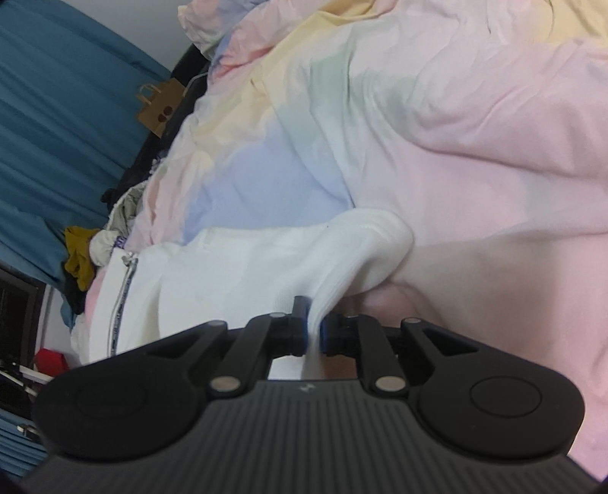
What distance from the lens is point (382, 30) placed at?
9.56 inches

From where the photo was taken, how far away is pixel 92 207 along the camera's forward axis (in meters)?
1.096

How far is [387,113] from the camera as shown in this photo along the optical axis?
7.80 inches

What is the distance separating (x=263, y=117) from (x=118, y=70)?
1.541m

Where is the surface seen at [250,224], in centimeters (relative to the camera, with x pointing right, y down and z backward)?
(-6.0, -1.6, -28.0)

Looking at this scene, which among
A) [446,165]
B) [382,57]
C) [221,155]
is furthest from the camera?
[221,155]

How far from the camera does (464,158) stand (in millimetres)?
163

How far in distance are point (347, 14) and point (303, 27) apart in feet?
0.232

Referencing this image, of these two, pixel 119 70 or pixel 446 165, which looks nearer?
pixel 446 165

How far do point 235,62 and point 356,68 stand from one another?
449mm

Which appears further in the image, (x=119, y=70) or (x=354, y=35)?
(x=119, y=70)

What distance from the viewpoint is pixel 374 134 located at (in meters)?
0.209

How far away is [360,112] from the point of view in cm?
22.2

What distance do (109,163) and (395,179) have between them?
1.501 meters

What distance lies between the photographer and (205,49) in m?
0.713

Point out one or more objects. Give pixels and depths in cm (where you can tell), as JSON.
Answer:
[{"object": "blue curtains", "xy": [57, 114]}, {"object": "paper bag", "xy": [159, 106], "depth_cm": 118.0}, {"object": "duvet", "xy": [456, 133], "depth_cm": 15.8}]

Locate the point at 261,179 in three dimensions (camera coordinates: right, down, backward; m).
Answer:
(-0.053, -0.065, -0.297)

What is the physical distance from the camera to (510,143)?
0.133 meters
